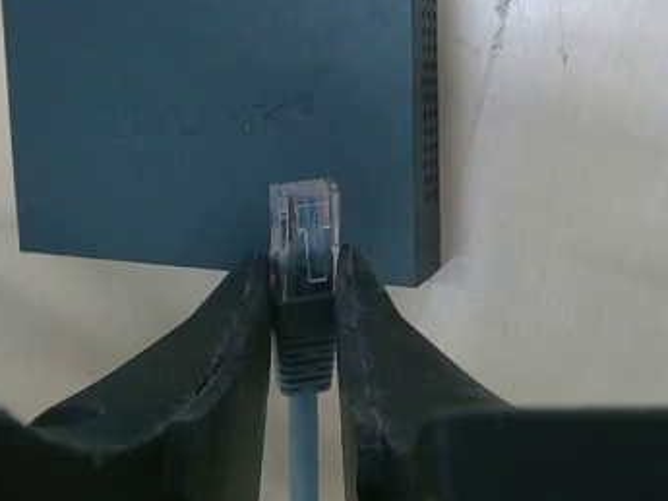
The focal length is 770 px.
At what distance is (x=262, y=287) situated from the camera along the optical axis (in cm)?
12.5

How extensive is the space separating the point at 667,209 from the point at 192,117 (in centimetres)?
14.7

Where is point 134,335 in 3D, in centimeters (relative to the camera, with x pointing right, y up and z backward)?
(-7.9, -3.3, -30.8)

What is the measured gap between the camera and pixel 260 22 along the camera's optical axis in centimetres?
22.9

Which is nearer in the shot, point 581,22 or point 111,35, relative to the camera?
point 581,22

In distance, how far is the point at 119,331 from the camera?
0.311 meters

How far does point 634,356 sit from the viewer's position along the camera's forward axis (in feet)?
0.757

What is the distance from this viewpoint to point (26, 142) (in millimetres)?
277

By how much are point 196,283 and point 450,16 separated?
135 mm

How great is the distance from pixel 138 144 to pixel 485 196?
116 millimetres

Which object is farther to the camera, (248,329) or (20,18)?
(20,18)

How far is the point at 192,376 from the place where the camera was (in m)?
0.089

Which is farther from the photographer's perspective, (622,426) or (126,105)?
(126,105)

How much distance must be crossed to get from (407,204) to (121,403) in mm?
153

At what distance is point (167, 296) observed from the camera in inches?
11.70

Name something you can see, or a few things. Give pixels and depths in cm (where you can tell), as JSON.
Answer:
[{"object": "grey cable", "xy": [312, 496]}, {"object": "switch", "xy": [223, 109], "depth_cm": 24.1}, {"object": "plug", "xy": [306, 221], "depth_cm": 13.8}]

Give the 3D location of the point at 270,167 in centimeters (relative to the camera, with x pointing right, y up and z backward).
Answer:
(-2.0, 2.6, -23.8)

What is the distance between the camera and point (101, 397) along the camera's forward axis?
0.272ft
